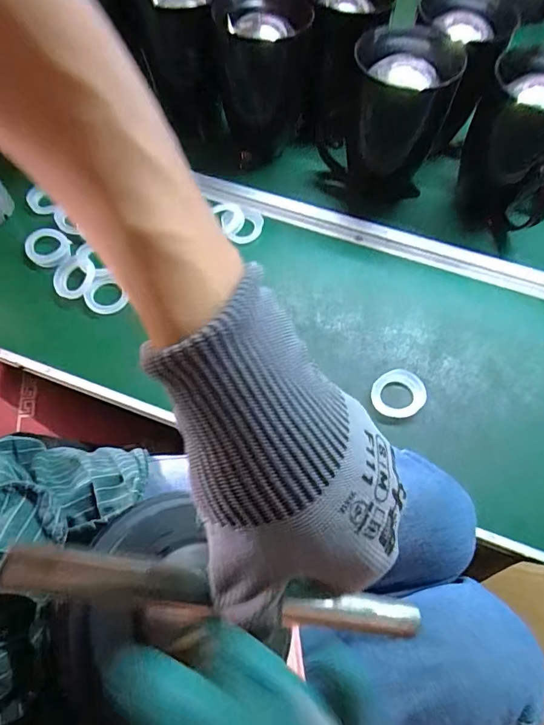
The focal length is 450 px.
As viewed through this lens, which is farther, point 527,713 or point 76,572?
point 527,713

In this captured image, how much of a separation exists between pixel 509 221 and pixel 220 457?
647mm

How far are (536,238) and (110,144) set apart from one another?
66.1 cm

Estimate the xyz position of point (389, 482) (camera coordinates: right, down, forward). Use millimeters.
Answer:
(47, 48, 181)

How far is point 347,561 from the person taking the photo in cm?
16.1

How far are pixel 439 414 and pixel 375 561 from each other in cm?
39.1

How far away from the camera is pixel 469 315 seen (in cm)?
58.3

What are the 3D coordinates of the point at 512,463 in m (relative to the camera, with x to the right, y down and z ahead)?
(0.268, 0.113, 0.503)

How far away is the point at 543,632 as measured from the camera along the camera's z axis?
0.397 metres

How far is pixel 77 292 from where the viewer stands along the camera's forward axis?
22.60 inches

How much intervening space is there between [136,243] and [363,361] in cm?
44.1

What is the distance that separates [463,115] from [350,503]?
0.732 m

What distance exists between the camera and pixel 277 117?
2.177 feet

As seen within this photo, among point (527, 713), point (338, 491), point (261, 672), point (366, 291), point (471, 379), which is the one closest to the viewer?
point (261, 672)

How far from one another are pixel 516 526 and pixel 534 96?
523 millimetres

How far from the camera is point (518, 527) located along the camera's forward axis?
489mm

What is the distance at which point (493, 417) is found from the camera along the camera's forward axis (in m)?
0.523

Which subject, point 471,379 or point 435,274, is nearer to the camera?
point 471,379

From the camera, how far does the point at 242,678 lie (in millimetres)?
129

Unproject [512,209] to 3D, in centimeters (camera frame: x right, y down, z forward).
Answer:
(33.5, -21.3, 62.7)

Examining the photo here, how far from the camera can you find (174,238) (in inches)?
5.54

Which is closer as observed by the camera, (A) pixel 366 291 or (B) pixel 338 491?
(B) pixel 338 491

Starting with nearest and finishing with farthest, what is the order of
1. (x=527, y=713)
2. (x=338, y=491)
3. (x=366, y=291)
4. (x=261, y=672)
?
1. (x=261, y=672)
2. (x=338, y=491)
3. (x=527, y=713)
4. (x=366, y=291)
